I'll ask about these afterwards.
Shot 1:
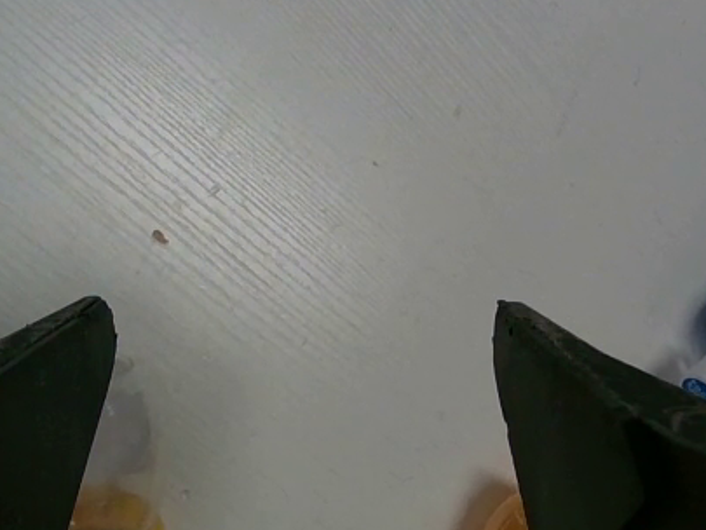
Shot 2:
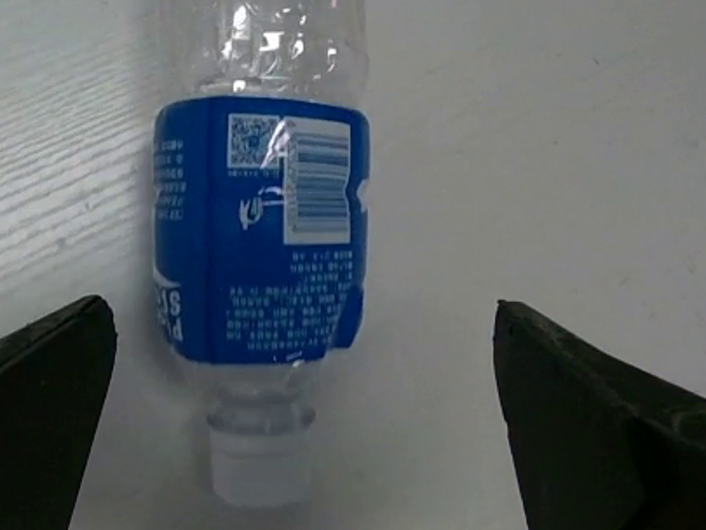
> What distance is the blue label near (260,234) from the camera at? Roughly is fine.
173 millimeters
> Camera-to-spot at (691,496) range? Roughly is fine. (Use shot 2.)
70 millimeters
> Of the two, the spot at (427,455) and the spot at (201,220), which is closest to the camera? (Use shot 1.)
The spot at (201,220)
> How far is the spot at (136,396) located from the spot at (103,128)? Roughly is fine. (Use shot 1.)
105 millimeters
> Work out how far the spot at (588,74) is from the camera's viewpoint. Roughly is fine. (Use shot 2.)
293 millimeters
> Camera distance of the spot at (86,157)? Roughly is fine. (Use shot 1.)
254 millimeters
